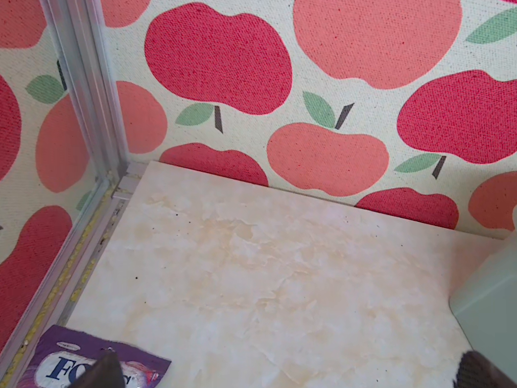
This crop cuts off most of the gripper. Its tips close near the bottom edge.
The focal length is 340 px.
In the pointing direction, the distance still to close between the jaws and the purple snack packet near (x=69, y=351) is 7.0 in.
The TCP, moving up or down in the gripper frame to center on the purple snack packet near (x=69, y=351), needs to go 8.8 in down.
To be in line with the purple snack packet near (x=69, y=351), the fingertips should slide 8.9 in left.
